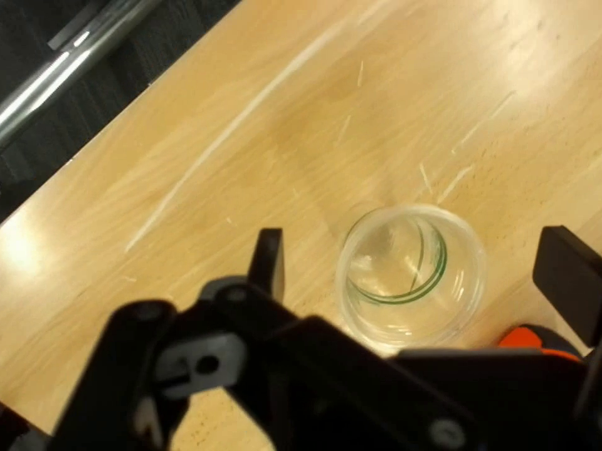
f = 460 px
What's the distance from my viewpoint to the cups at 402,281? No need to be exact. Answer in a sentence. The camera sees the cups at 402,281 at a depth of 37 centimeters.
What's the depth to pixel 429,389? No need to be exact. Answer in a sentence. The distance between the lens and pixel 429,389 is 7 centimeters.
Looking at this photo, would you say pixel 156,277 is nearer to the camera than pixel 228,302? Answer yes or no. No
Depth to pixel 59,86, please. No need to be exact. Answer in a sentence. The image puts pixel 59,86 at a depth of 37 centimeters.
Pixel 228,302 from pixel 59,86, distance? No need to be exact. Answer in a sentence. In the real scene, pixel 228,302 and pixel 59,86 are separated by 33 centimeters, point to point.
